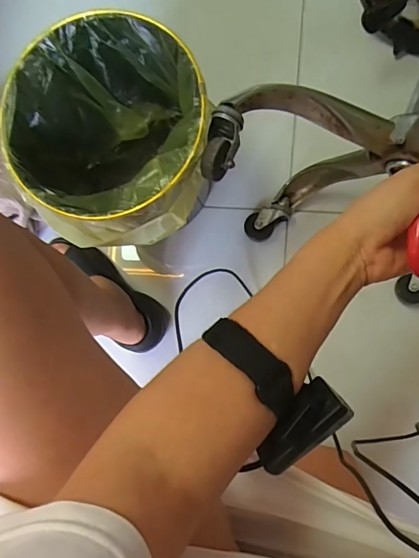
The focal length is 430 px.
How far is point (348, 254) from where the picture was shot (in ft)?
0.98

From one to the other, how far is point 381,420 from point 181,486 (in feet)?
1.66

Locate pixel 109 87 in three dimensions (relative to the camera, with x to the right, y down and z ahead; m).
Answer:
(-0.139, -0.265, 0.592)

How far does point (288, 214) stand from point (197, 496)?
523 mm

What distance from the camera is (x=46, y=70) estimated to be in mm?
529

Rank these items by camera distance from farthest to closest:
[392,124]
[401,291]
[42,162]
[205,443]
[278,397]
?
[401,291] → [42,162] → [392,124] → [278,397] → [205,443]

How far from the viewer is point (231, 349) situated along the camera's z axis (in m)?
0.26

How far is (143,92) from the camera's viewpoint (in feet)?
2.05

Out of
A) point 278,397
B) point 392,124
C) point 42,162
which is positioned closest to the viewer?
point 278,397

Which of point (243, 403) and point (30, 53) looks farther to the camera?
point (30, 53)

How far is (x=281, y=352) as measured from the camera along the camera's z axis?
265 millimetres

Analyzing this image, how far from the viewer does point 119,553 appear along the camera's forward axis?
0.547ft

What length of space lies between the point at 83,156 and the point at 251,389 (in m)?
0.49

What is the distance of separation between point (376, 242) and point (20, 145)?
44.6 cm

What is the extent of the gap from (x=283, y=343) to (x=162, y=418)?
8.9cm

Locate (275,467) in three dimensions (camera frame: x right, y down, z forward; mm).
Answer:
(45, 129, 288)

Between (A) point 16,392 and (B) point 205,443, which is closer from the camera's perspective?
(B) point 205,443

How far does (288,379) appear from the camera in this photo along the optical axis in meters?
0.27

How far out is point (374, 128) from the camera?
486 mm

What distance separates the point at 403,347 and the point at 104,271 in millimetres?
480

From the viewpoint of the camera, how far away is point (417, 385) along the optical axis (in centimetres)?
62.4

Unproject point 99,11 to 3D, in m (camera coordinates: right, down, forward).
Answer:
(-0.131, -0.320, 0.513)

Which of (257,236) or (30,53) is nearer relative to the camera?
(30,53)
